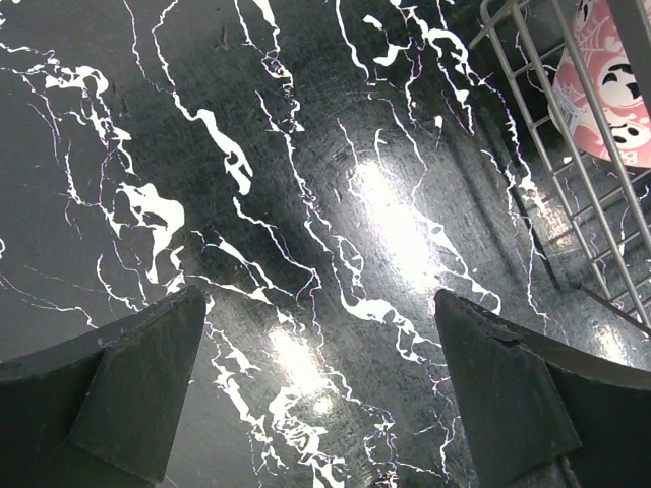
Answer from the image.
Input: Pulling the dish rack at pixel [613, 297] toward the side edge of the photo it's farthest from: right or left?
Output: Left.
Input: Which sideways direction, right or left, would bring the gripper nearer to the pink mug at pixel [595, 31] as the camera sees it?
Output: Right.
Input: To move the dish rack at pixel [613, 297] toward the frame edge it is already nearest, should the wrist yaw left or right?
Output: Left.
